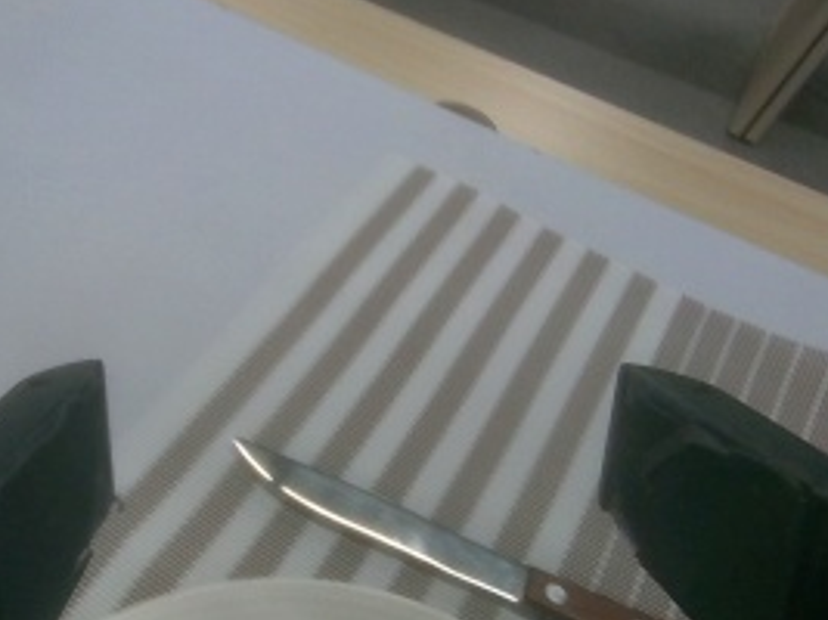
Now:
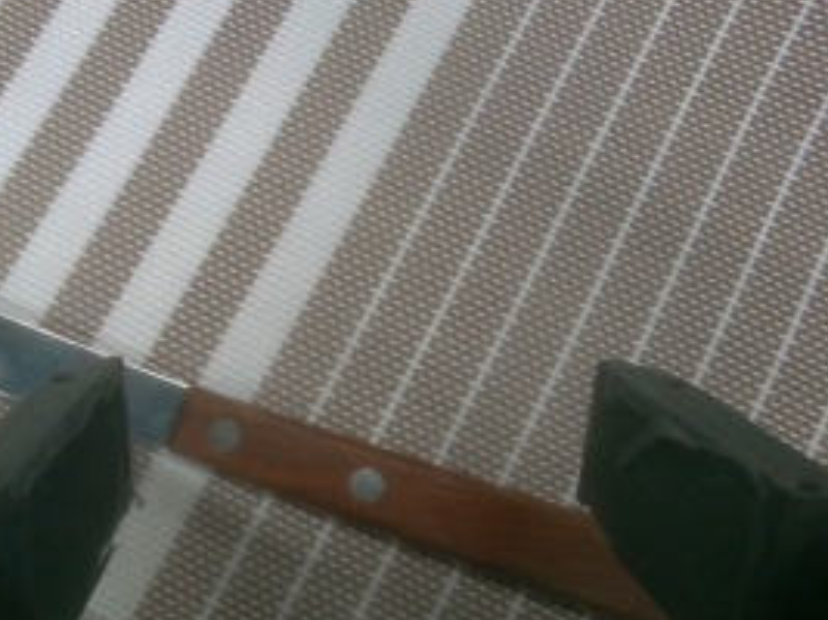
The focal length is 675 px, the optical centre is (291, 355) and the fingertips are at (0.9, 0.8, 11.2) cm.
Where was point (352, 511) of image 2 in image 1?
out of view
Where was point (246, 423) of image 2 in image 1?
[563, 585]
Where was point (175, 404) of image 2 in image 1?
[522, 575]
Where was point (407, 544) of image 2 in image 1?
out of view
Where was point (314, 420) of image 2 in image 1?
[596, 588]
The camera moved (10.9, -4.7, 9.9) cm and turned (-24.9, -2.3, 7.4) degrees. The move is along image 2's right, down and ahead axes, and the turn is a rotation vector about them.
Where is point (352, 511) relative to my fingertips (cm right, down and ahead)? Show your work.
Match in image 1: out of view, so can't triangulate
Estimated depth ~ 12.2 cm
Right of the camera = (x - centre x) * depth / focal length = (352 - 291) * 12.2 / 675 = 1.1 cm
Down from the camera = (y - centre y) * depth / focal length = (511 - 355) * 12.2 / 675 = 2.8 cm
Offset = (right, down, depth) - fingertips = (1.1, 2.8, 12.2) - (0.9, 0.8, 11.2) = (0.2, 2.0, 1.0) cm
If I closed now, would that point be between the fingertips? no
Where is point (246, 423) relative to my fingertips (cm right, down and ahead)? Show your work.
Match in image 1: (563, 585)
Lens distortion: small
With the camera's turn undone = (563, 585) rotated by (24.9, 2.3, -7.4) degrees = (592, 247)
Disparity in x = 592 - 246 = 346 px
Pixels from centre = 592 - 291 = 301 px
Depth = (focal length * move right - pixels from centre * move ahead) / disparity = (675 * 10.9 - 301 * 9.9) / 346 = (7357.5 - 2979.9) / 346 = 4377.6 / 346 = 12.7 cm
Right of the camera = (x - centre x) * depth / focal length = (246 - 291) * 12.7 / 675 = -0.8 cm
Down from the camera = (y - centre y) * depth / focal length = (423 - 355) * 12.7 / 675 = 1.3 cm
Offset = (right, down, depth) - fingertips = (-0.8, 1.3, 12.7) - (0.9, 0.8, 11.2) = (-1.7, 0.5, 1.5) cm
If I closed now, would that point be between the fingertips? maybe
